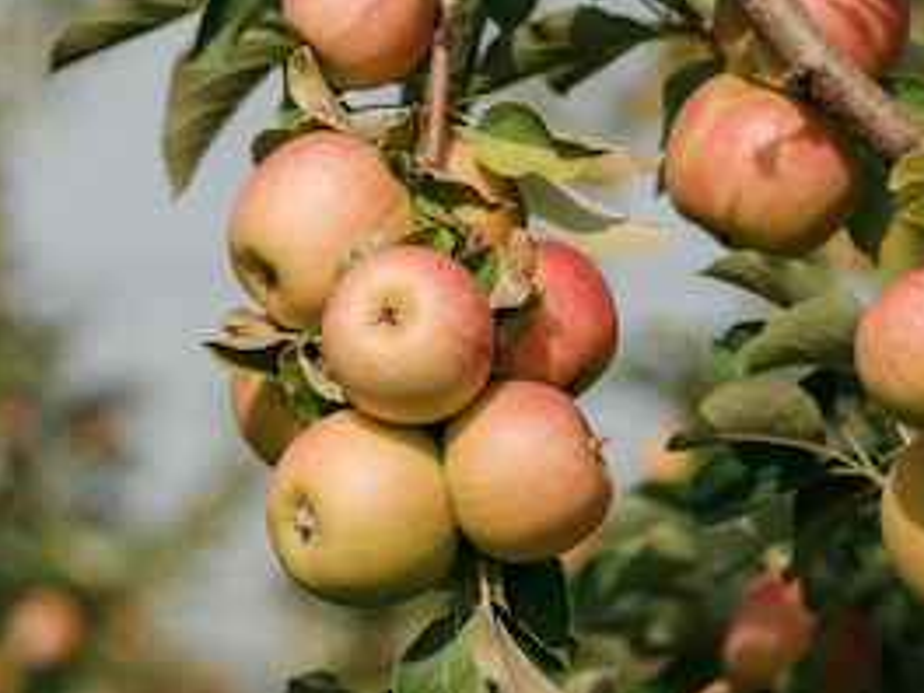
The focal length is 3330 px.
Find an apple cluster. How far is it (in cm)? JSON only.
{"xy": [411, 292], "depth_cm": 106.7}
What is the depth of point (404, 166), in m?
1.147
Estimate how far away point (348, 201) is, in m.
1.112
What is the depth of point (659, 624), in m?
1.498
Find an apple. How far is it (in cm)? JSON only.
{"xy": [761, 166], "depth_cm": 124.0}
